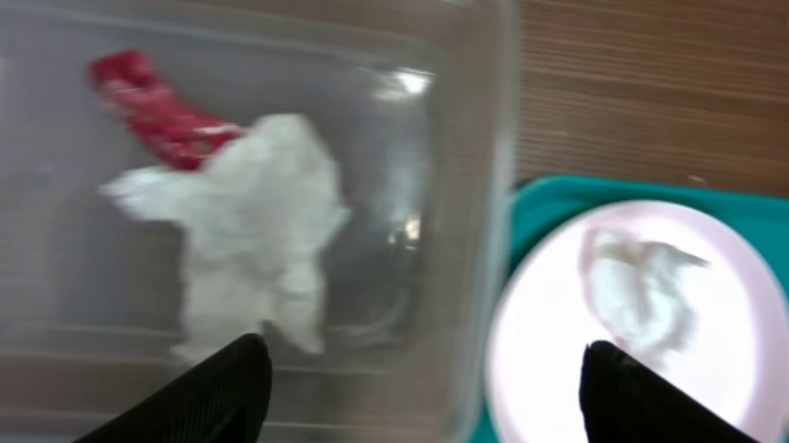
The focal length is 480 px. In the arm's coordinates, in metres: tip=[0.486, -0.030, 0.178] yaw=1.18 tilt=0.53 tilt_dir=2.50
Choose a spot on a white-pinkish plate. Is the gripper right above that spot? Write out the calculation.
White-pinkish plate: at (734, 367)
Going straight down, the gripper lands at: (381, 267)
Error right in the picture ≈ 0.218 m
Error up in the picture ≈ -0.063 m
Picture right, in the arm's axes = (cos(yaw), sin(yaw)) = (cos(1.18), sin(1.18)) = (0.381, 0.925)
Picture up, in the arm's axes = (-sin(yaw), cos(yaw)) = (-0.925, 0.381)
Move = error right × picture right + error up × picture up = 0.218 × (0.381, 0.925) + (-0.063) × (-0.925, 0.381) = (0.141, 0.178) m
Target = tip + move = (0.486, -0.030) + (0.141, 0.178) = (0.627, 0.148) m
Length of the move = √(0.141² + 0.178²) = 0.227 m
Lined up (within 0.02 m)? 0.227 ≥ 0.02, so no
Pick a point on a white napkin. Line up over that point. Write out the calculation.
White napkin: at (259, 212)
Going straight down, the gripper lands at: (381, 267)
Error right in the picture ≈ -0.059 m
Error up in the picture ≈ 0.031 m
Picture right, in the arm's axes = (cos(yaw), sin(yaw)) = (cos(1.18), sin(1.18)) = (0.381, 0.925)
Picture up, in the arm's axes = (-sin(yaw), cos(yaw)) = (-0.925, 0.381)
Move = error right × picture right + error up × picture up = -0.059 × (0.381, 0.925) + 0.031 × (-0.925, 0.381) = (-0.051, -0.043) m
Target = tip + move = (0.486, -0.030) + (-0.051, -0.043) = (0.435, -0.073) m
Length of the move = √((-0.051)² + (-0.043)²) = 0.067 m
Lined up already (within 0.02 m)? 0.067 ≥ 0.02, so no
